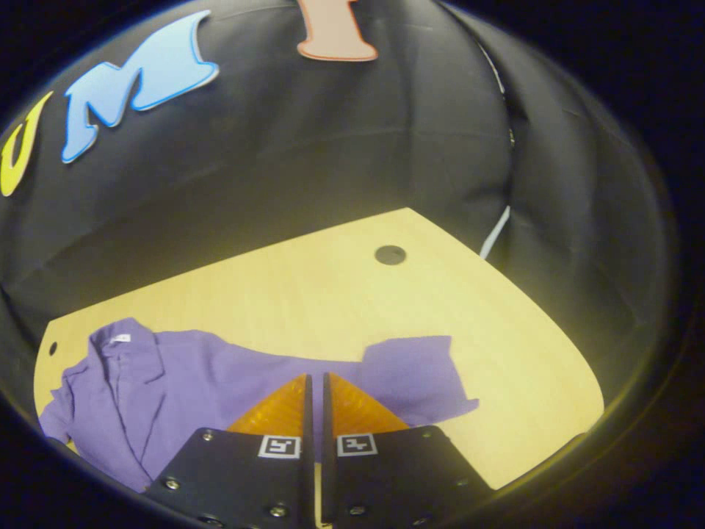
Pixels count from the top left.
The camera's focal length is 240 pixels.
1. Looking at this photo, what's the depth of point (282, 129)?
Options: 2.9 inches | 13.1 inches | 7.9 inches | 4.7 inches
13.1 inches
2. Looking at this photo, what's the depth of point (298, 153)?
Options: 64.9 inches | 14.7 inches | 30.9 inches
14.7 inches
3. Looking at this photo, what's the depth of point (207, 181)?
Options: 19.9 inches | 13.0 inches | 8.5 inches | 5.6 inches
13.0 inches
